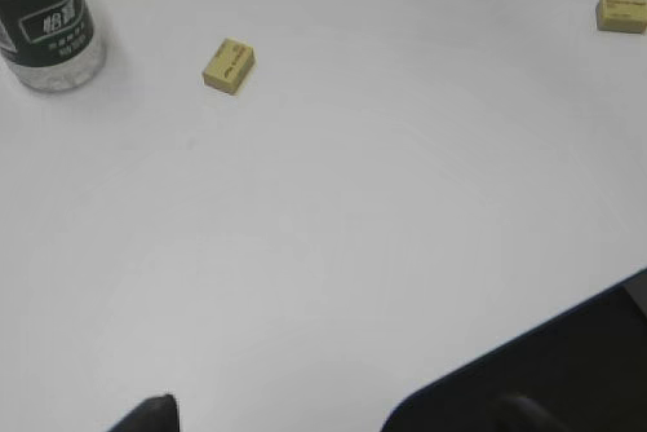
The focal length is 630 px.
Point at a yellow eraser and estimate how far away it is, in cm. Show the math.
Pixel: (233, 61)
Edge pixels: (216, 87), (244, 44)
Size in the image = √((244 − 216)² + (87 − 44)²) = 51 px
Actual size ≈ 3.4 cm
Distance from the camera = focal length × actual size ÷ size in the image = 630 × 3.4 ÷ 51 = 42.0 cm
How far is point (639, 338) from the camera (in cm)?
118.6
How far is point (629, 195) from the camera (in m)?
0.381
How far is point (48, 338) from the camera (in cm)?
33.5
